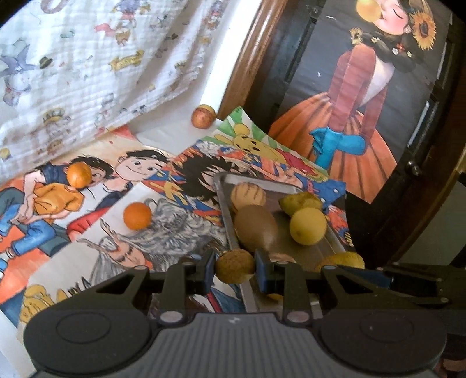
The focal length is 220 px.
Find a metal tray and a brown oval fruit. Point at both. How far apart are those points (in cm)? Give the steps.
Metal tray: pixel (308, 256), depth ≈ 29.5 cm
Brown oval fruit: pixel (256, 227), depth ≈ 24.8 cm
Difference across the image ≈ 9.6 cm
Depth difference = 29.5 - 24.8 = 4.7 cm
Straight-line distance = sqrt(difference across the image^2 + depth difference^2) = sqrt(9.6^2 + 4.7^2) = 10.7 cm
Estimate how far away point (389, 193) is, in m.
0.844
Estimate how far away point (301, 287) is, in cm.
7.8
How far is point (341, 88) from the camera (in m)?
0.710
